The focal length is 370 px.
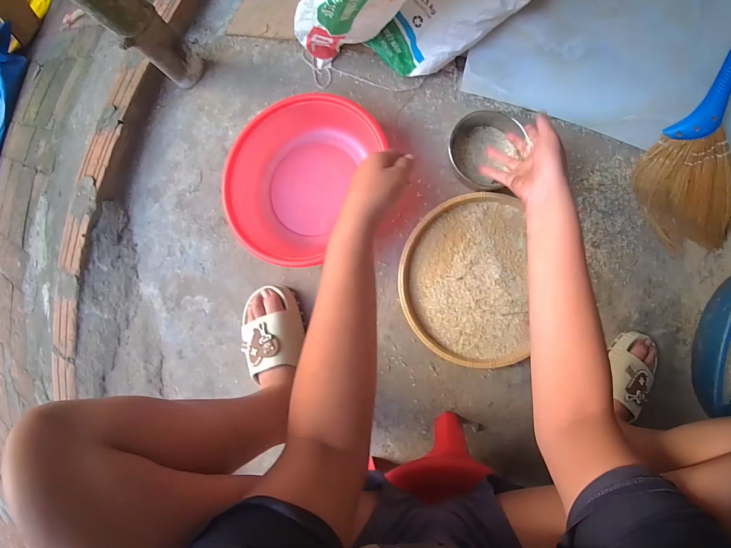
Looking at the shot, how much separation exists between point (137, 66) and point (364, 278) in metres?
0.725

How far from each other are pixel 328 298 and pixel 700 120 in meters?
0.591

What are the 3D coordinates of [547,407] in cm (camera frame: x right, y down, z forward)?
(16.5, 12.8, 30.3)

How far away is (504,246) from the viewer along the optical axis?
54.9 cm

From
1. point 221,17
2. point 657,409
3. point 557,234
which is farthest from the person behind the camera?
point 221,17

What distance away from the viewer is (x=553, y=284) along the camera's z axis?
0.319 m

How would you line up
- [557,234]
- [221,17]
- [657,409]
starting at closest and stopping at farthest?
[557,234] < [657,409] < [221,17]

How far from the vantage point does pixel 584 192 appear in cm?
53.1

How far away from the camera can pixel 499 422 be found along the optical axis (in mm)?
556

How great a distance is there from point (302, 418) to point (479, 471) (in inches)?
10.46

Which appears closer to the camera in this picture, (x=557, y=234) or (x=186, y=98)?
(x=557, y=234)

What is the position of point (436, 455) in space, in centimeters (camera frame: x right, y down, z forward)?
(9.0, 25.8, 47.6)

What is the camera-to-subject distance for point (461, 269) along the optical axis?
0.559 metres

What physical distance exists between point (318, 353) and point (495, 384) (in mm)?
354

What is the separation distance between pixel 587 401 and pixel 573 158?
43.1cm

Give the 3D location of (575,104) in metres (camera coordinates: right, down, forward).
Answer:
(0.338, -0.289, 0.502)

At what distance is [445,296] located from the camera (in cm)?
56.4

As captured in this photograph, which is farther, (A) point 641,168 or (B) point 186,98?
(B) point 186,98

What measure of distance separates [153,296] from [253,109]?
1.297 ft

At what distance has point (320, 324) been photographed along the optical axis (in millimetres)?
345

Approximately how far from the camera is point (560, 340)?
30.4 cm

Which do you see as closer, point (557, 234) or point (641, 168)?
point (557, 234)

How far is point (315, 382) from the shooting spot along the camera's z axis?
12.59 inches
